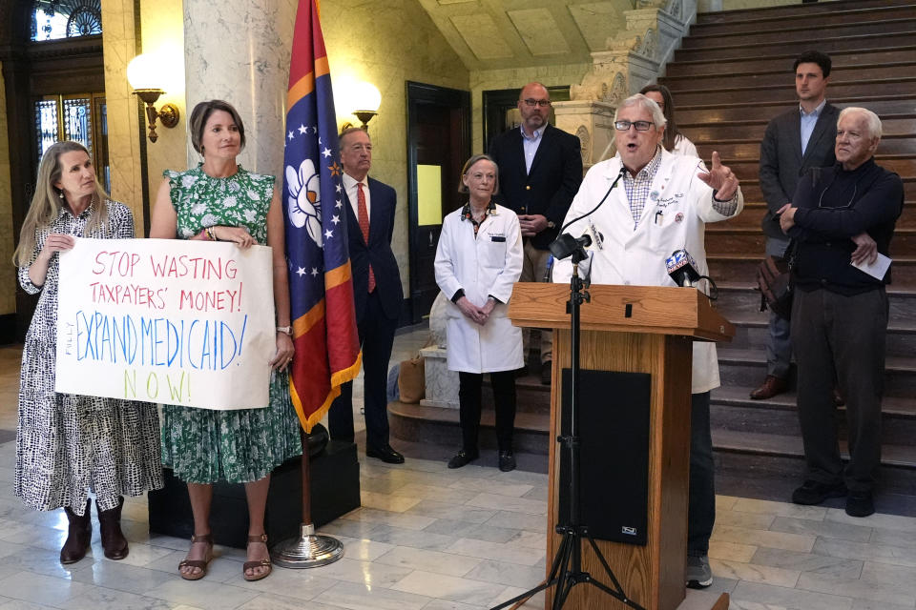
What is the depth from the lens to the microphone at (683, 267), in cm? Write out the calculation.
Opposite edges: (673, 251), (691, 285)
Physical span across the line of sight ~ 11.5 cm
Span in the image = sqrt((691 - 673)**2 + (285 - 251)**2) = 38 px
Focal length ~ 940 px
Distance from the camera = focal length * physical span / span in the image = 940 * 11.5 / 38 = 284.5 cm
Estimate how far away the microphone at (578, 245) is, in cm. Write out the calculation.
Opposite edges: (620, 167), (574, 263)
Physical span across the line of sight ~ 29.6 cm
Span in the image = sqrt((620 - 574)**2 + (263 - 167)**2) = 106 px
Distance from the camera = focal length * physical span / span in the image = 940 * 29.6 / 106 = 262.5 cm
